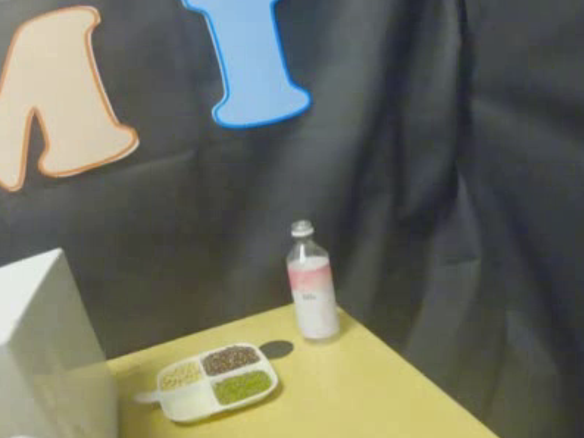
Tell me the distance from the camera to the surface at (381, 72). 802 mm.
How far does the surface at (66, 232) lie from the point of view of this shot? 673 mm.
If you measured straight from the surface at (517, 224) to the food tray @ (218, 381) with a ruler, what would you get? 641 mm.
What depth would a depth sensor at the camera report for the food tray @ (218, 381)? 585 mm.
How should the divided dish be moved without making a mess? Keep it level and move it slowly.
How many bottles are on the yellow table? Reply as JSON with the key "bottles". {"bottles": 1}
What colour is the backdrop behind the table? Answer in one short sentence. The backdrop is black.
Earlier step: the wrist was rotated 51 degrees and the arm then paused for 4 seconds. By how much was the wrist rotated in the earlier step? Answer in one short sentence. The wrist was rotated 51 degrees.
